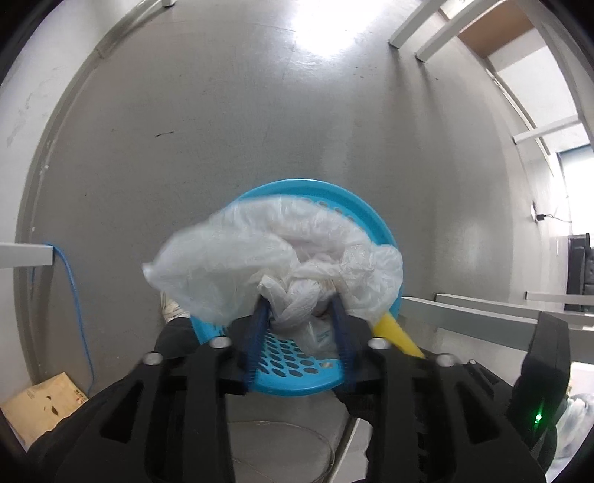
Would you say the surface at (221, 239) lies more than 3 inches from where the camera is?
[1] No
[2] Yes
2

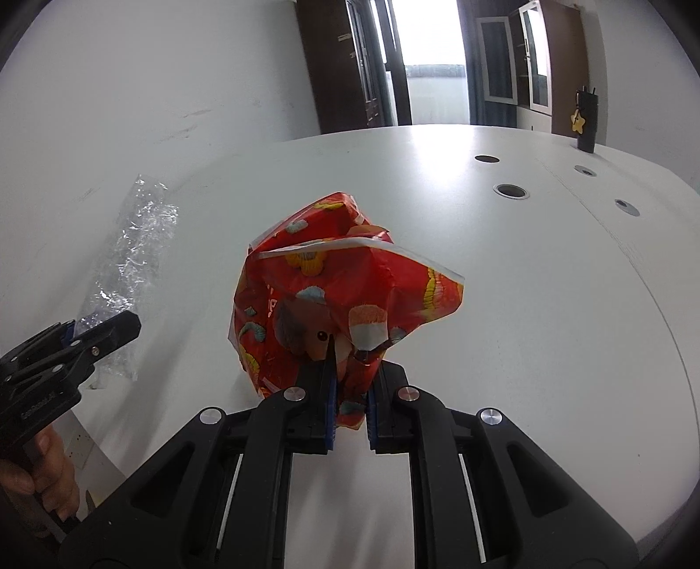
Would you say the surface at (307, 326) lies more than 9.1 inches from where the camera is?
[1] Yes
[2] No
2

